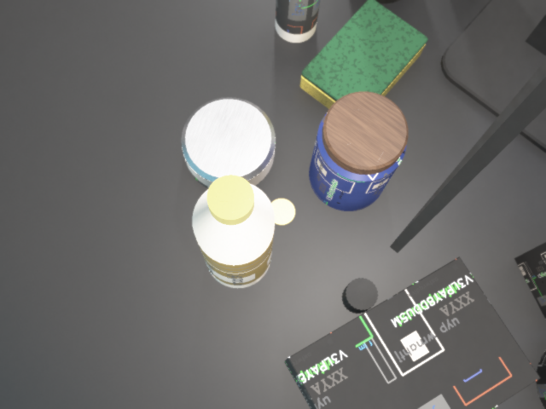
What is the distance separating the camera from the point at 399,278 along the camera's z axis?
552 mm

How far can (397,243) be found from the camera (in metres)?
0.47

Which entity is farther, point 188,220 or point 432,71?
point 432,71

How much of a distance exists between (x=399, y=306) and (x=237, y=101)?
0.23 meters

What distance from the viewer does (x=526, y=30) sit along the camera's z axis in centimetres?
61.9

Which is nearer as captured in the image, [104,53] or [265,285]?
[265,285]

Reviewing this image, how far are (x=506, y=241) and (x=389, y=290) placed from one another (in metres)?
0.12

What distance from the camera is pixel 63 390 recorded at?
516 millimetres

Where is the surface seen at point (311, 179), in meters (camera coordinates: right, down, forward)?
(0.035, -0.023, 0.557)

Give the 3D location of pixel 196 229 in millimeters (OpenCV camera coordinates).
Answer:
(-54, 18, 430)

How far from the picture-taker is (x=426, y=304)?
0.48 meters

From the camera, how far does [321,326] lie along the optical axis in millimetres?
537

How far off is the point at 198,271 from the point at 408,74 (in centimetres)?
28.5

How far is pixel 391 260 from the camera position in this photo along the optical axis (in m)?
0.56

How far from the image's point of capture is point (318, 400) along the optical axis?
454 mm

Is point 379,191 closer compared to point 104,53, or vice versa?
point 379,191

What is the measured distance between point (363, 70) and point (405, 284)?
20.4 cm
